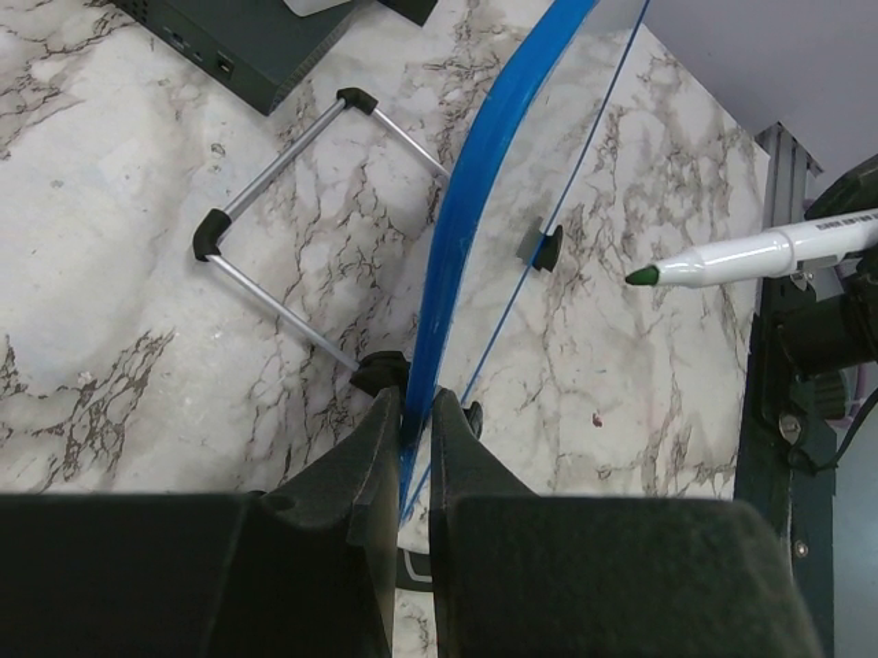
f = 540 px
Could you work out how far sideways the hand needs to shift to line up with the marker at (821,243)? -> Best guess: 8.0 centimeters right.
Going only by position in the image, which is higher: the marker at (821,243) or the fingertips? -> The marker at (821,243) is higher in the image.
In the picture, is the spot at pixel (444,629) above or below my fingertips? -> The spot at pixel (444,629) appears below the fingertips in the picture.
